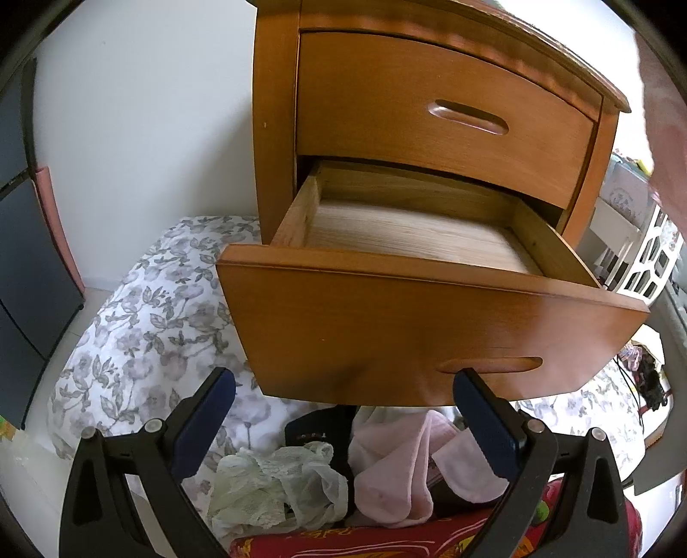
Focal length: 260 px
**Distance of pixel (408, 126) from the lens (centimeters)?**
about 23.1 centimeters

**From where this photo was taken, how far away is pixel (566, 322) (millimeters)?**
about 135 millimeters

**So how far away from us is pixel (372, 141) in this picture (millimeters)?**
about 247 millimeters

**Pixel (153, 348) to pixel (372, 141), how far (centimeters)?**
about 45.9 centimeters

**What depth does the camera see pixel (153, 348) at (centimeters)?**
about 36.5 centimeters

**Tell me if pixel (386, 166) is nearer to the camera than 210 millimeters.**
no

